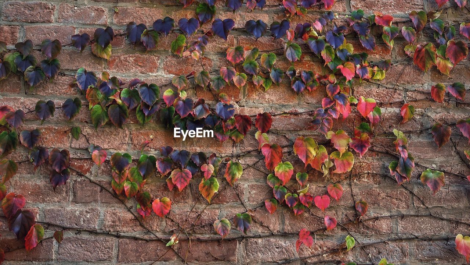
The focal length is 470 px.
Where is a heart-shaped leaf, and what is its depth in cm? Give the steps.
Pixel: (21, 223)
Edge pixels: (14, 234), (28, 211)
Size in pixels = sqrt((28 - 14)**2 + (234 - 211)**2) = 27 px
Real size ~ 9.2 cm
Depth = focal length * real size / size in pixels = 470 * 9.2 / 27 = 160.1 cm
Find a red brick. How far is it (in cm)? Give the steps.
Pixel: (208, 250)
Edge pixels: (176, 250), (236, 251)
Size in pixels = sqrt((236 - 176)**2 + (251 - 250)**2) = 60 px
Real size ~ 20.9 cm
Depth = focal length * real size / size in pixels = 470 * 20.9 / 60 = 163.7 cm
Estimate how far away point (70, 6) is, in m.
1.772
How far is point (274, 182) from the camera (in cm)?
169.7
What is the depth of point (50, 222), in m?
1.647
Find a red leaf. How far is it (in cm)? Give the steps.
Pixel: (305, 149)
Edge pixels: (301, 136), (310, 162)
Size in pixels = sqrt((310 - 301)**2 + (162 - 136)**2) = 28 px
Real size ~ 9.8 cm
Depth = focal length * real size / size in pixels = 470 * 9.8 / 28 = 164.5 cm
